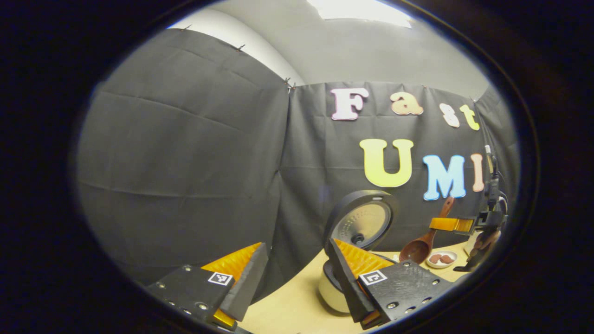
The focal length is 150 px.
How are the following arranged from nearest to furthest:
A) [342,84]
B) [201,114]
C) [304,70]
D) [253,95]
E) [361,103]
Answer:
[201,114], [253,95], [361,103], [342,84], [304,70]

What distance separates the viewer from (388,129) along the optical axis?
32.50 inches

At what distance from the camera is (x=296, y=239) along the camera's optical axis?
35.96 inches

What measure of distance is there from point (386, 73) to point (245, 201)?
3.025 metres

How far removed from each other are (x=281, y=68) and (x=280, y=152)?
1.886 metres

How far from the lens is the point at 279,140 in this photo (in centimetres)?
104.9

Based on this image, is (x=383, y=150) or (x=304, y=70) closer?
(x=383, y=150)

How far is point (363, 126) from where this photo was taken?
903 millimetres

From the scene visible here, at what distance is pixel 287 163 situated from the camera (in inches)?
40.55

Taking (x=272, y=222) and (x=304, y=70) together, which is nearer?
(x=272, y=222)

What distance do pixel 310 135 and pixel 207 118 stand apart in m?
0.692

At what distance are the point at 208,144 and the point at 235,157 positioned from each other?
0.172 m

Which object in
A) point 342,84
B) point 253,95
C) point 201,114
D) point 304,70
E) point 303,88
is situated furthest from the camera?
point 304,70

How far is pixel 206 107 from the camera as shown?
0.557 meters

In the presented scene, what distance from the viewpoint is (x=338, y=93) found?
3.390 ft

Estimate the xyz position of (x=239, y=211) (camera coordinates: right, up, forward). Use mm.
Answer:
(-308, -262, 710)

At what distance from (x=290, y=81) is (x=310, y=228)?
60.06 inches

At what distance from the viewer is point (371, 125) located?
34.60 inches

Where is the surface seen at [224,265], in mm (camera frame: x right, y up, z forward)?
(-58, -89, 83)

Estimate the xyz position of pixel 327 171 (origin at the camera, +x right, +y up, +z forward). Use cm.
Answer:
(19.0, -2.3, 92.5)

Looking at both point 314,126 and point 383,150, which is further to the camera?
point 314,126

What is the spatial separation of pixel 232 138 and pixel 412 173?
1.073 m

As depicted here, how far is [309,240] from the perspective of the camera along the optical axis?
889 mm
